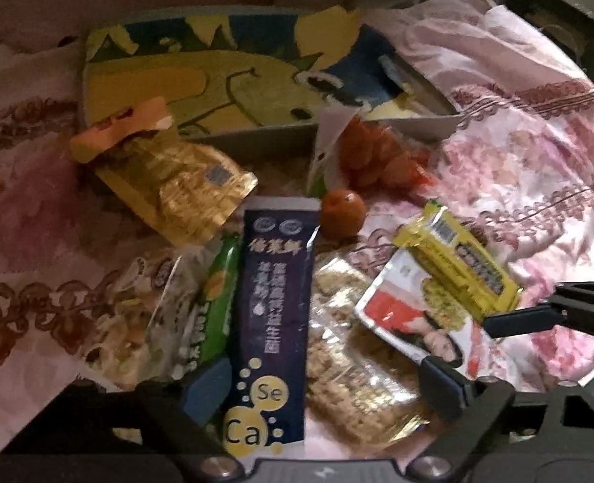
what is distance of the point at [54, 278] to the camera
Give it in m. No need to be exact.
Estimated at 0.17 m.
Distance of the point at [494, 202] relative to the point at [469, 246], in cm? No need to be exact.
About 10 cm.
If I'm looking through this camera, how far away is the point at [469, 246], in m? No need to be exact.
Estimated at 0.26 m.
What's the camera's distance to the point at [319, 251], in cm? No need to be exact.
The point at [319, 251] sits about 24 cm away.
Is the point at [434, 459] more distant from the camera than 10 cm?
No.
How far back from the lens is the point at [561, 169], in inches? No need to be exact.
Roughly 15 in from the viewpoint.
